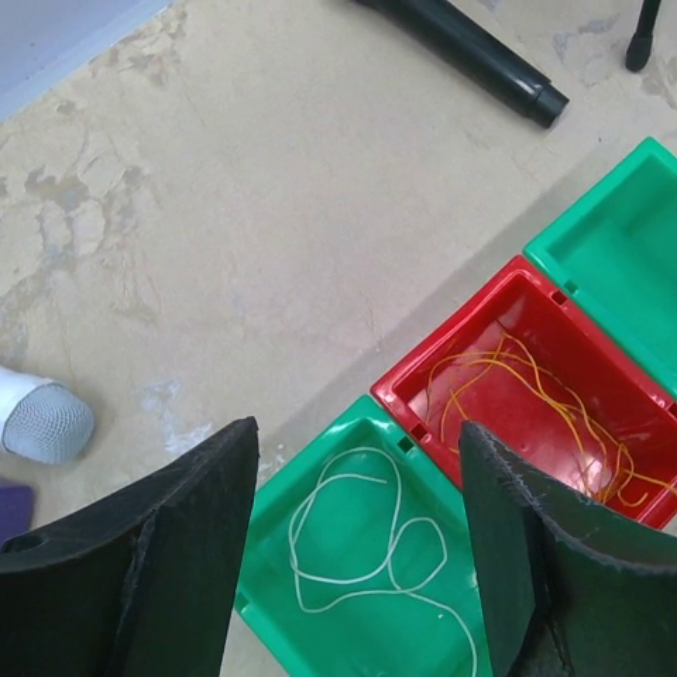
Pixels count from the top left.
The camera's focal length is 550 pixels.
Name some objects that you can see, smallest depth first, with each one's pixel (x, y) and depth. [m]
1. green plastic bin: [363, 477]; 0.354 m
2. black cylindrical tube: [463, 44]; 0.416 m

